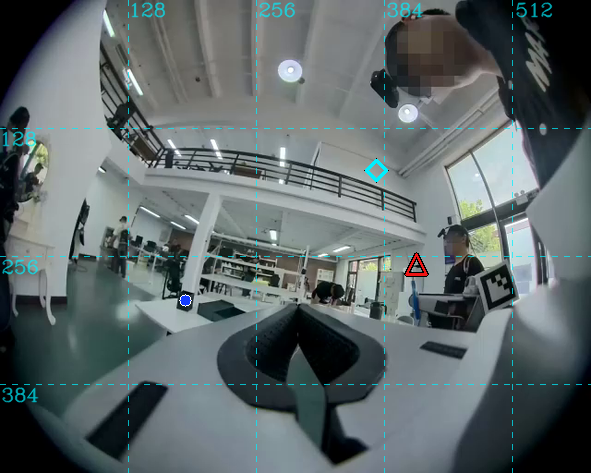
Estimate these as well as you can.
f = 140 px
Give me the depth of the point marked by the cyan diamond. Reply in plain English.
The depth of the point marked by the cyan diamond is 3.91 metres.
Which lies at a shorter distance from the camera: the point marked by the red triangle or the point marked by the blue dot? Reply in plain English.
Of the point marked by the blue dot and the point marked by the red triangle, the one nearer the lens is the point marked by the blue dot.
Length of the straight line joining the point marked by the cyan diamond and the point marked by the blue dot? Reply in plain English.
From the point marked by the cyan diamond to the point marked by the blue dot it is 5.21 metres.
